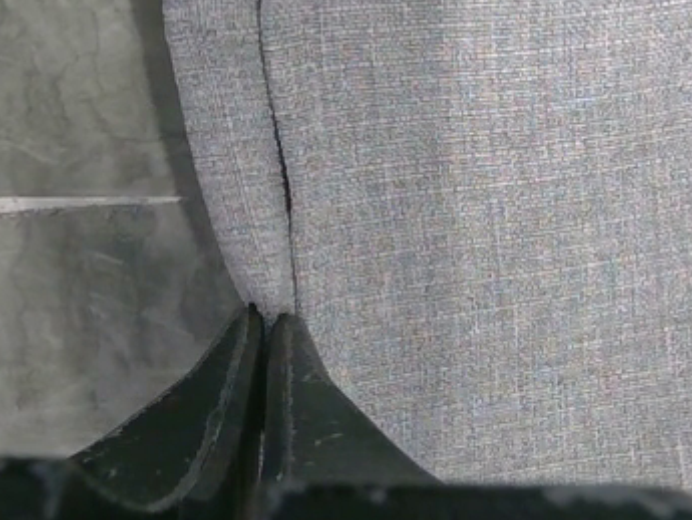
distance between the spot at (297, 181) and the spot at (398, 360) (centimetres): 4
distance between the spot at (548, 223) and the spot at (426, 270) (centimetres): 3
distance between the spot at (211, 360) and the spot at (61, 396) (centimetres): 6
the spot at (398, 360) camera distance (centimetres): 16
